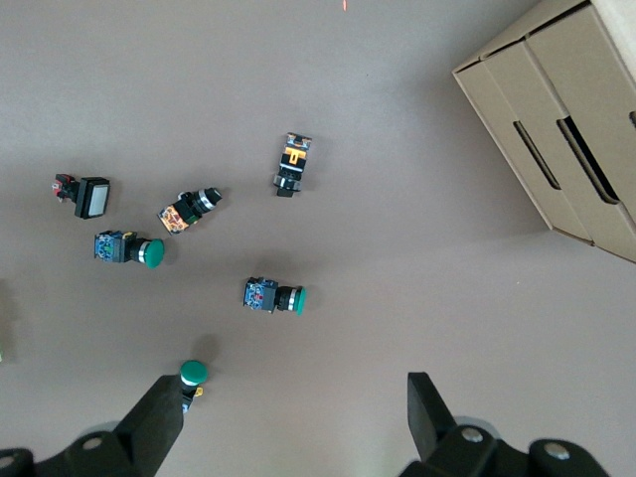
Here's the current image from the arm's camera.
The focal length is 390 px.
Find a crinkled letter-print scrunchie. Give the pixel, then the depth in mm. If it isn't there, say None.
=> None
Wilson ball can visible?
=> no
What distance separates pixel (191, 357) from the camera? Reply in plain English.
=> Around 555 millimetres.
How far from the camera would you say pixel (384, 382) is? Reply in plain English.
=> 561 millimetres or so.
